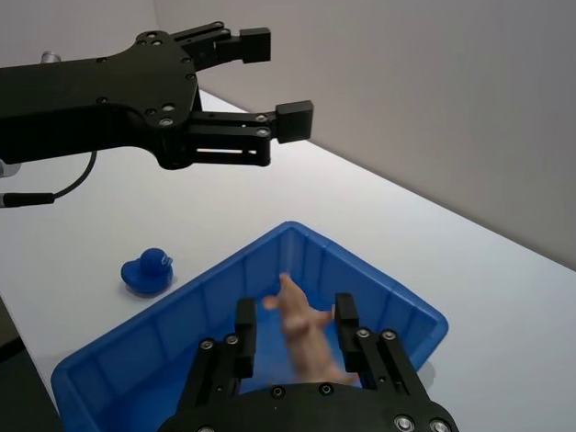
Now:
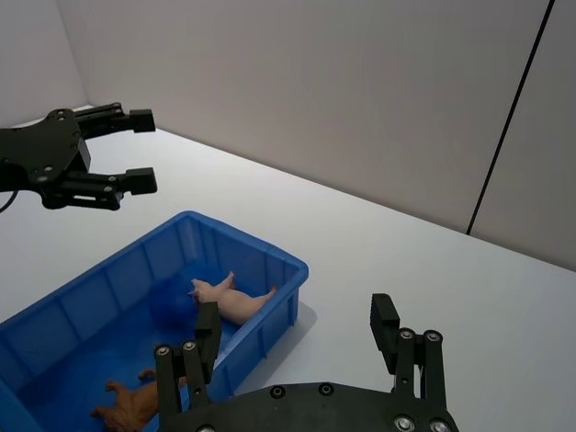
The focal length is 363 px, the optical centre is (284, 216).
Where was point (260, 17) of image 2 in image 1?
[390, 1]
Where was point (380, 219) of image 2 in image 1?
[499, 255]
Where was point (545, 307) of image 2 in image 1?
out of view
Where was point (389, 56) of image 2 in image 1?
[560, 64]
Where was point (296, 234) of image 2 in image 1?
[400, 260]
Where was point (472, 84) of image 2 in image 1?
out of view
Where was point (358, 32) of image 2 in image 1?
[523, 30]
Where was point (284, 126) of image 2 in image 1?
[391, 129]
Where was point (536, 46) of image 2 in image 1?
out of view
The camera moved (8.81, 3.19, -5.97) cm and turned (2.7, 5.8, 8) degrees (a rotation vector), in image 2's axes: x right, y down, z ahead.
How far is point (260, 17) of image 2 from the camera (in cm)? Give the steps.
In image 1: (390, 1)
Lens distortion: small
Corrected for the turn = (390, 1) rotated by (-2.7, -5.8, -8) degrees = (321, 18)
Parallax in x = 321 - 260 = 61 px
Pixels from centre = 321 - 284 = 37 px
Depth = (focal length * move right - pixels from centre * move ahead) / parallax = (363 * 8.81 - 37 * (-5.97)) / 61 = (3198.03 - (-220.89)) / 61 = 3418.92 / 61 = 56.0 cm
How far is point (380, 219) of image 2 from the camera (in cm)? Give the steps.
In image 1: (499, 255)
Lens distortion: small
Corrected for the turn = (499, 255) rotated by (-2.7, -5.8, -8) degrees = (457, 243)
Parallax in x = 457 - 380 = 77 px
Pixels from centre = 457 - 284 = 173 px
Depth = (focal length * move right - pixels from centre * move ahead) / parallax = (363 * 8.81 - 173 * (-5.97)) / 77 = (3198.03 - (-1032.81)) / 77 = 4230.84 / 77 = 54.9 cm
